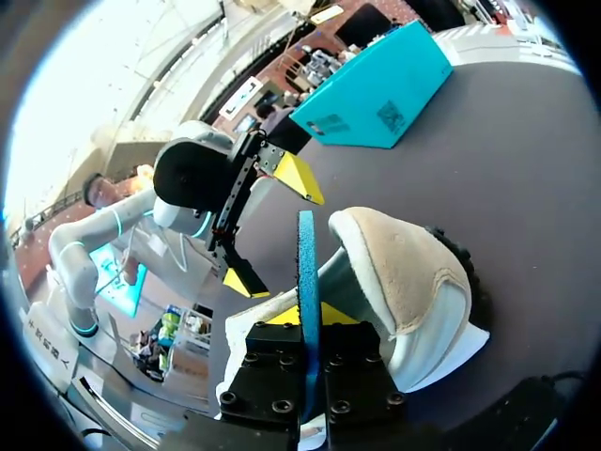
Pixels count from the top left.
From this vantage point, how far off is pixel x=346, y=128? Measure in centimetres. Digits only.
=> 33.8
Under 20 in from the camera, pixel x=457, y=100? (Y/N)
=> Y
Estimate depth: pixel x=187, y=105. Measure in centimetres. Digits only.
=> 466.8
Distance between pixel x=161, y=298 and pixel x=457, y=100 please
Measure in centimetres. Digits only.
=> 323.1
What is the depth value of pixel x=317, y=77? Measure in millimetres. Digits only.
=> 3601
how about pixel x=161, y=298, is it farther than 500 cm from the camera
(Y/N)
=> N
